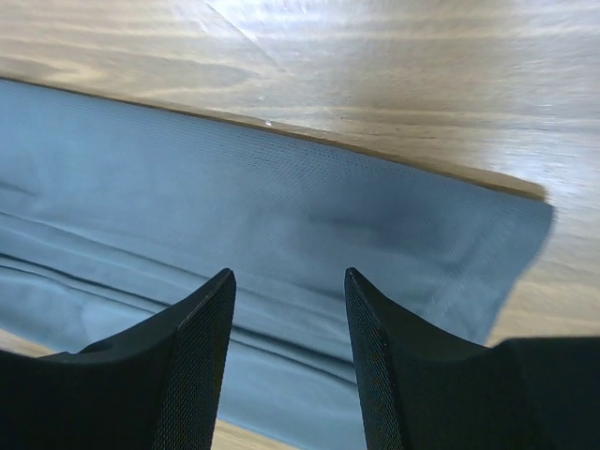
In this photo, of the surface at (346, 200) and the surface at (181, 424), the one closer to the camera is the surface at (181, 424).
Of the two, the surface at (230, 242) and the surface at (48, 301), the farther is the surface at (48, 301).
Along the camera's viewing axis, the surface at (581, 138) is 11.9 cm out.
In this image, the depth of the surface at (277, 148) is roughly 15.8 cm.
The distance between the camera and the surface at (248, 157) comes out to 16.5 cm.
